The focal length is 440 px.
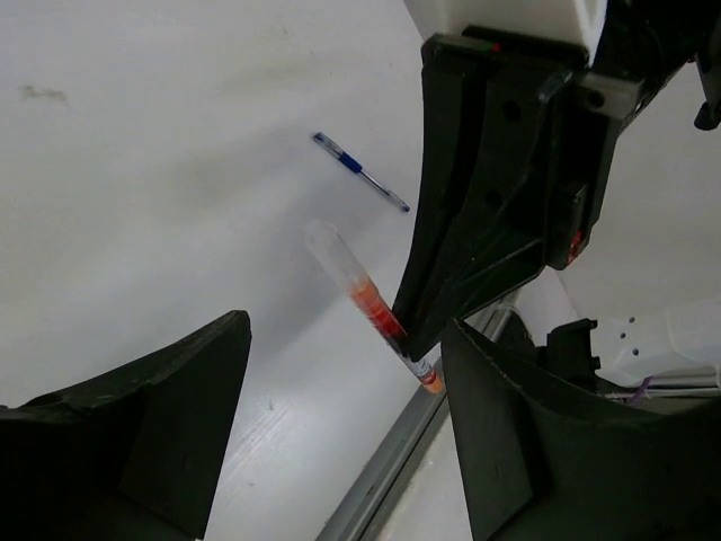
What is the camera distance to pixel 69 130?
29.9 centimetres

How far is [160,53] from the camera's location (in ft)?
1.187

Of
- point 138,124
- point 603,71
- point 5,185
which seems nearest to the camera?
point 603,71

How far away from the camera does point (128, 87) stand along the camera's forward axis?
336 mm

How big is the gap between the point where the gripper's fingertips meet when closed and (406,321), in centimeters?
5.4

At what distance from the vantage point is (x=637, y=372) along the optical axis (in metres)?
0.452

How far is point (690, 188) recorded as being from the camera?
630mm

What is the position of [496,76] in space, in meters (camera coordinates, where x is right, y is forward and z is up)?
(0.045, 0.147, 0.067)

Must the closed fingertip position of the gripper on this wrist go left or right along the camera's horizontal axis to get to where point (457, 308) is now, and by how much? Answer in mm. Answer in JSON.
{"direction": "right", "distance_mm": 51}

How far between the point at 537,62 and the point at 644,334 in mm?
404

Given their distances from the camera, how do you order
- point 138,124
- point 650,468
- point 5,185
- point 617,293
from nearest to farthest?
point 650,468 → point 5,185 → point 138,124 → point 617,293

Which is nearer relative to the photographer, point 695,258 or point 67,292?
point 67,292

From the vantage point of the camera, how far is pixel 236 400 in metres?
0.137

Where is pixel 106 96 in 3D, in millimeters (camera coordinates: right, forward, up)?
(-187, 322, 131)

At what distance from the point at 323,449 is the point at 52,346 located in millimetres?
221

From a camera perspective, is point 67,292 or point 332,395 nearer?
point 67,292

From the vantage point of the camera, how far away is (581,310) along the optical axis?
32.04 inches

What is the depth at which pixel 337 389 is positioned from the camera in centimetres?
40.6

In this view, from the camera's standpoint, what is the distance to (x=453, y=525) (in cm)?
46.3

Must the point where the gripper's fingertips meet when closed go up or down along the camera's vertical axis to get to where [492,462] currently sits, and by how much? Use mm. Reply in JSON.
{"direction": "down", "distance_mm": 21}

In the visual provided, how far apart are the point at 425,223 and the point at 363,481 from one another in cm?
30.2

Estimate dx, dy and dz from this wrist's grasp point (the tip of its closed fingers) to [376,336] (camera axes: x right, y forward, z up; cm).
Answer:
(2.3, 30.9, -4.7)

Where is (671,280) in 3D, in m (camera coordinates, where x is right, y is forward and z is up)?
(0.500, 0.702, -0.009)

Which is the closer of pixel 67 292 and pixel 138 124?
pixel 67 292

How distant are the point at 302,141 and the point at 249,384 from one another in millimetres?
247

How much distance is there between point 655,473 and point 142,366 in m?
0.092

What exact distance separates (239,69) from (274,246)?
17.5 cm
